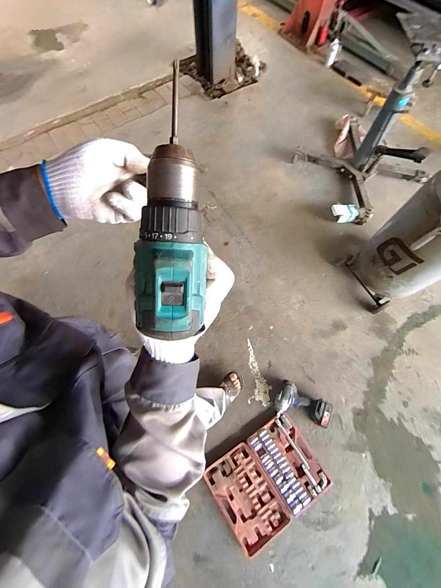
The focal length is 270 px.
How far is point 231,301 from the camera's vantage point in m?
1.59

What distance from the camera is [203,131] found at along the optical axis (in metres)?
2.12

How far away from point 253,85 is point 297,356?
2.29 meters

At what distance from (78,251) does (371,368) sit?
1.86 meters

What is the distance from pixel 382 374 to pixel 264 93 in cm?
234.5

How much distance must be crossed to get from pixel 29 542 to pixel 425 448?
168.8 centimetres

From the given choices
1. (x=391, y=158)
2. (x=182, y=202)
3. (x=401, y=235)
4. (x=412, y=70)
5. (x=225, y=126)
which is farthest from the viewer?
(x=225, y=126)

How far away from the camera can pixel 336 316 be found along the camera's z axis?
155.2 centimetres

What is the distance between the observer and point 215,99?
2219mm

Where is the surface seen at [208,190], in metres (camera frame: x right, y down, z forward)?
(-0.082, -0.727, 1.869)

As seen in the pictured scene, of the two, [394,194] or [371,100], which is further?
[371,100]

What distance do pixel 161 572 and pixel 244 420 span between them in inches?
45.87

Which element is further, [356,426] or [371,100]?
[371,100]

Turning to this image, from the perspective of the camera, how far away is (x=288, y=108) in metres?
2.21

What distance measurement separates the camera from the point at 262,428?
1333 millimetres

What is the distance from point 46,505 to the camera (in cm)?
18.4

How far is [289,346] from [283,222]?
833 mm

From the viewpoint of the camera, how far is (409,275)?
1271mm

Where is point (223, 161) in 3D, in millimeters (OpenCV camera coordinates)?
(25, -983, 1973)

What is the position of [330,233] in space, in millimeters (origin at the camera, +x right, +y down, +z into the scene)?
(718, -393, 1738)

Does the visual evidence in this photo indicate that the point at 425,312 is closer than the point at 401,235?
No

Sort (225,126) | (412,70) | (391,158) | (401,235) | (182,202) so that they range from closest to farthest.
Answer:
(182,202)
(401,235)
(412,70)
(391,158)
(225,126)

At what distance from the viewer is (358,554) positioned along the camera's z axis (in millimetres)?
1175
